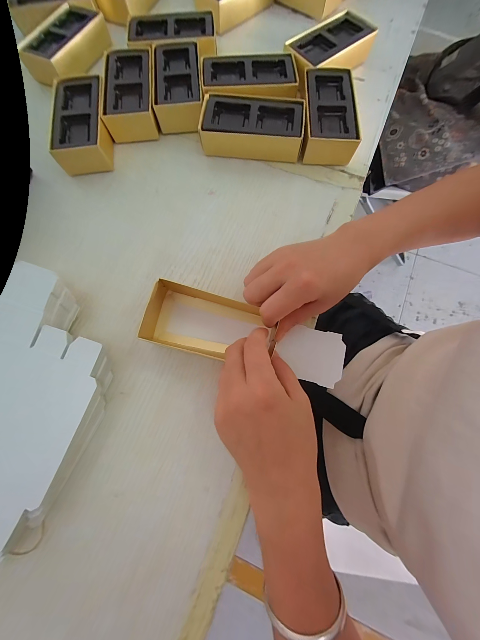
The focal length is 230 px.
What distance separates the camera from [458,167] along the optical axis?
53.7 cm

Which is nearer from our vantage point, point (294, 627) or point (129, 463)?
point (294, 627)

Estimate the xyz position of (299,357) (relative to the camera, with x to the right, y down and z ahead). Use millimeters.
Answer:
(57, 36, 222)

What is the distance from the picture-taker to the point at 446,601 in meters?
0.148

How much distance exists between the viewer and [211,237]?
25.9cm

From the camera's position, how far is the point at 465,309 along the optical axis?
3.217 feet

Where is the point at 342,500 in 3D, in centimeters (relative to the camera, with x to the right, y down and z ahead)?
(14.0, 24.5, 31.2)

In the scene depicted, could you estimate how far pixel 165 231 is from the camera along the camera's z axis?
0.264 metres

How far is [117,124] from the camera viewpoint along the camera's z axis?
0.879ft

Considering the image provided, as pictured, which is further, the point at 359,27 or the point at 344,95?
the point at 359,27

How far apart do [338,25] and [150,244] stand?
0.389 meters

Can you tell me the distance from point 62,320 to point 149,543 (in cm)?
20.7

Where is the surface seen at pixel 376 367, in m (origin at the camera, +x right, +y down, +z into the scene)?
(0.190, 0.067, 0.320)

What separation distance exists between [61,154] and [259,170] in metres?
0.222

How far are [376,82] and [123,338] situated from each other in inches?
18.42

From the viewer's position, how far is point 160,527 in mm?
190

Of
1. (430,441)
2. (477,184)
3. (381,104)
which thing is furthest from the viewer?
(381,104)

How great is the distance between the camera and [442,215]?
22.9cm

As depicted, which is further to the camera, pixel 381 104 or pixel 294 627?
pixel 381 104

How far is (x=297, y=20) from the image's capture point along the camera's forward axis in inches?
13.82

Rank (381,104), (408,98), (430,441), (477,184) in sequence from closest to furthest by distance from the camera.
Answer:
(430,441) < (477,184) < (381,104) < (408,98)

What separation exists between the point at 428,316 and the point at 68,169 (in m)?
1.244

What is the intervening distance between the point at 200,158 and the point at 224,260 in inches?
5.68
